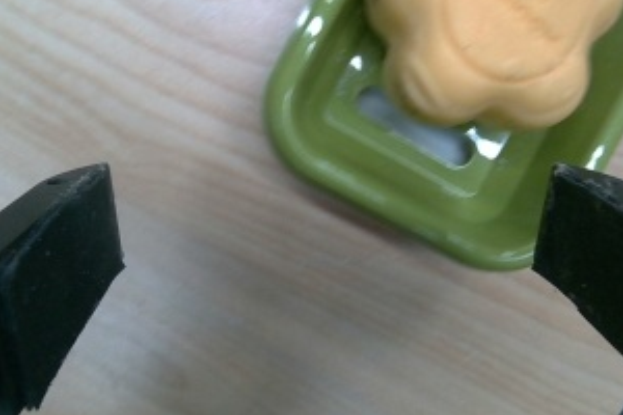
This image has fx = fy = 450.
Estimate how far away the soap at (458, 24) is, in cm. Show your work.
True size ≈ 6.3 cm
Edge pixels: (370, 24), (613, 24)
Size in the image = 613 − 370 = 243 px
Distance from the camera = focal length × true size / size in the image = 450 × 6.3 / 243 = 11.7 cm
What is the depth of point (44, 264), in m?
0.067
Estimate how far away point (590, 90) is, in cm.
13.9
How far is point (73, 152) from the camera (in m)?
0.150
